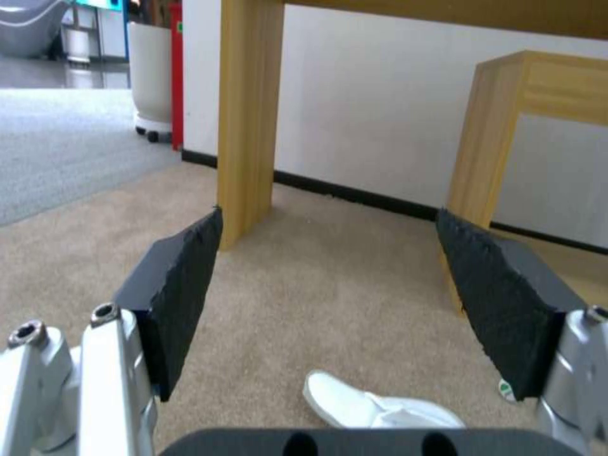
> Depth to the surface at column 387, row 189, please. (in feet) Round it. Write numbers in words.
five feet
> Say the depth of the surface at column 202, row 123. (in feet) Round it. Write numbers in words.
five feet
> How far do you reckon the surface at column 166, row 429 is from the white slipper @ column 380, row 408, in feet? Round it. Write numbers in words.
one foot
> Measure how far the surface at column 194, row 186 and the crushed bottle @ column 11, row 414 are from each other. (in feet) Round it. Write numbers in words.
crushed bottle not visible
